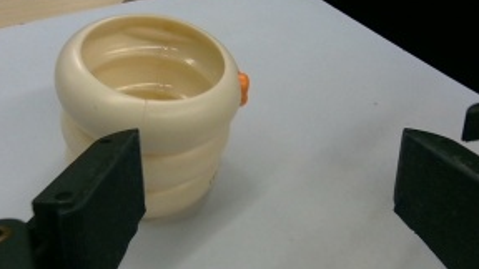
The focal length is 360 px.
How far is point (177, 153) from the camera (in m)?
0.19
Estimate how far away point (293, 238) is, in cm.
25.7
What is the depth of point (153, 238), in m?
0.23
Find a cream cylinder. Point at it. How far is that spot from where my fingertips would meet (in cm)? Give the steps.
Where the fingertips would meet: at (271, 148), depth ~ 11.4 cm
Cream cylinder: at (148, 77), depth ~ 24.9 cm
Forward = object depth - fingertip depth = 24.9 - 11.4 = 13.5 cm
Right of the fingertips ~ -7.3 cm
Down from the fingertips ~ -4.0 cm
Total distance = sqrt(forward**2 + right**2 + down**2) = sqrt(13.5**2 + (-7.3)**2 + (-4.0)**2) = 15.9 cm
